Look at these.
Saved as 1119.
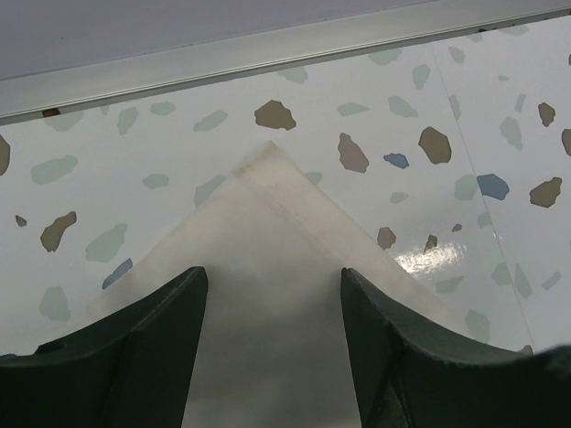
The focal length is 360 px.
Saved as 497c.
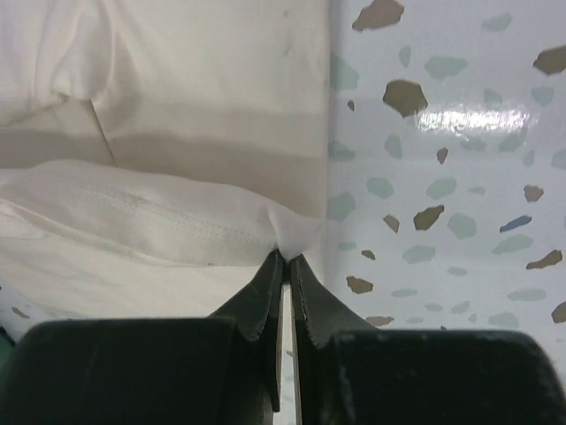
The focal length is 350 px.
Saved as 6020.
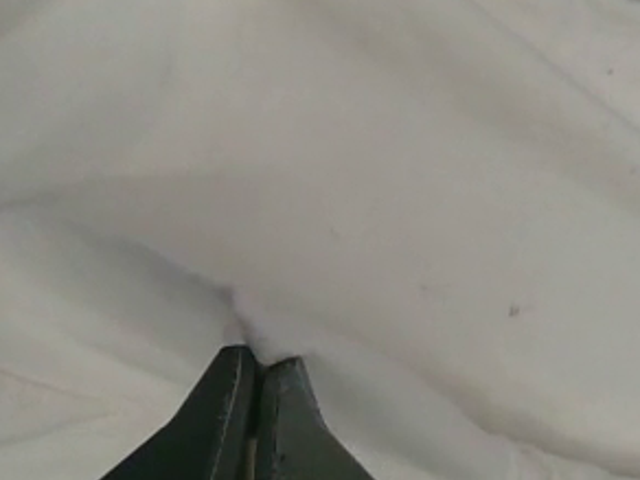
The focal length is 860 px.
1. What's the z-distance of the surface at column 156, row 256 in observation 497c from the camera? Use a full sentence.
Along the camera's viewing axis, the surface at column 156, row 256 in observation 497c is 148 millimeters out.
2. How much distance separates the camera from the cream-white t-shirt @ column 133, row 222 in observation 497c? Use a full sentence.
The distance from the camera to the cream-white t-shirt @ column 133, row 222 in observation 497c comes out to 145 millimeters.
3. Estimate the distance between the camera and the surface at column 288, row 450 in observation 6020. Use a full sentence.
In camera coordinates, the surface at column 288, row 450 in observation 6020 has a depth of 97 millimeters.
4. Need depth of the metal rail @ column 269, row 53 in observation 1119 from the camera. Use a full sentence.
The photo places the metal rail @ column 269, row 53 in observation 1119 at a depth of 177 millimeters.
